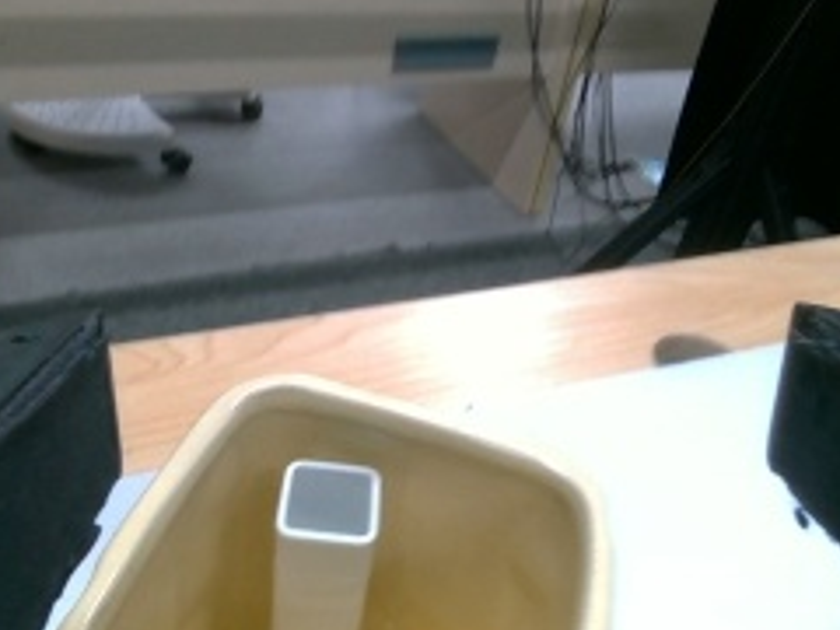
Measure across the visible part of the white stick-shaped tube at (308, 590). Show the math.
True size ≈ 1.8 cm
Endpoints: (274, 587), (361, 595)
Size in pixels = √((361 − 274)² + (595 − 587)²) = 87 px
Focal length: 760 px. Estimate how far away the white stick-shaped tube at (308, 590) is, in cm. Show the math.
Depth = focal length × true size ÷ size in pixels = 760 × 1.8 ÷ 87 = 15.7 cm
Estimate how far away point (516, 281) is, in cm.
151.8
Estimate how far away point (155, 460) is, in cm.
30.0
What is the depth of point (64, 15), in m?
1.15
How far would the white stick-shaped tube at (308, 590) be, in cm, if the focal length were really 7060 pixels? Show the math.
Depth = focal length × true size ÷ size in pixels = 7060 × 1.8 ÷ 87 = 146.1 cm
